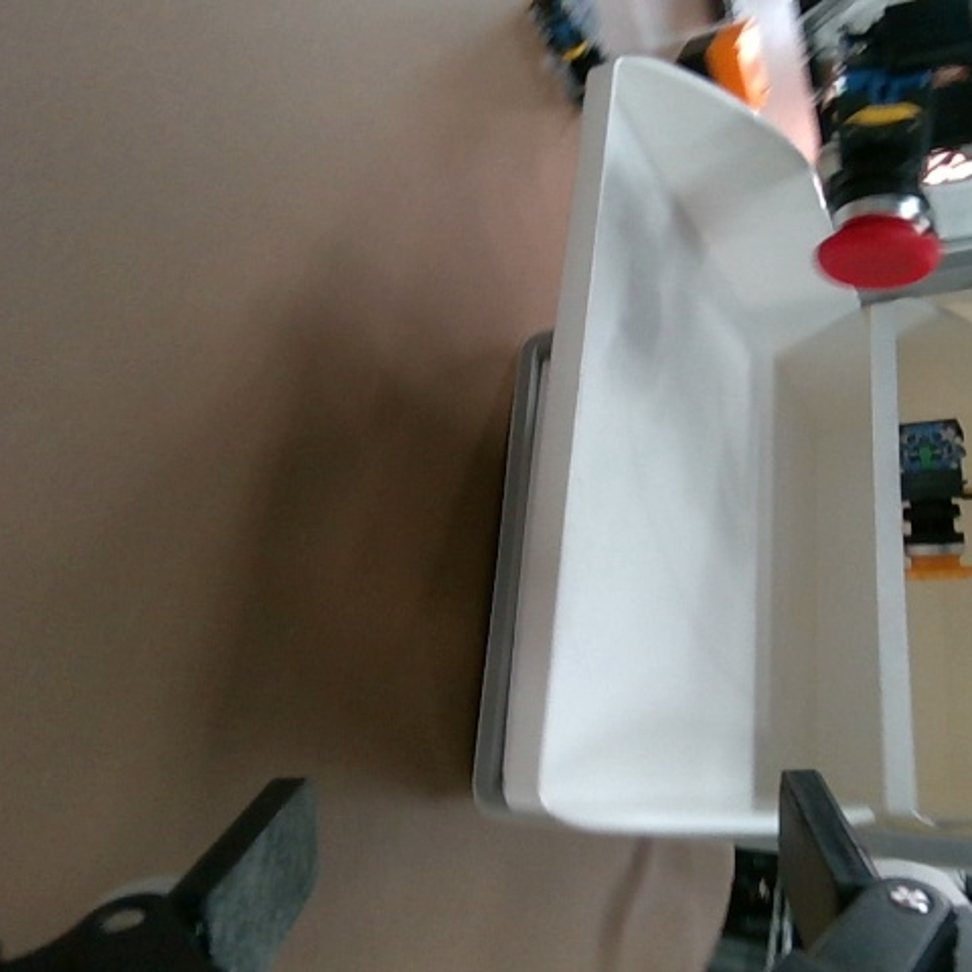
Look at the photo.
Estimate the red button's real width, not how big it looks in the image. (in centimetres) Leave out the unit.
4
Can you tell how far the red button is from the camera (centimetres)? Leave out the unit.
28
